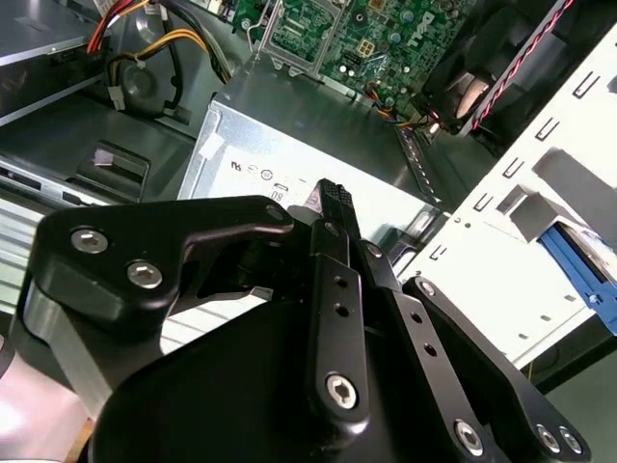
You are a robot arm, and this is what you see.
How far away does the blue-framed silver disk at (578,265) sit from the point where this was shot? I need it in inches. 12.5in or so.
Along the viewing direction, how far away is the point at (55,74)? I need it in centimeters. About 25.2cm.
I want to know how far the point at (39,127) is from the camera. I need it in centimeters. It's 26.3cm away.
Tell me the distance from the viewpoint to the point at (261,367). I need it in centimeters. Somewhere near 7.2cm.
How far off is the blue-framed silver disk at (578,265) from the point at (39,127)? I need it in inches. Around 17.0in, point to point.
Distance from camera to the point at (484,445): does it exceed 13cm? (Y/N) N
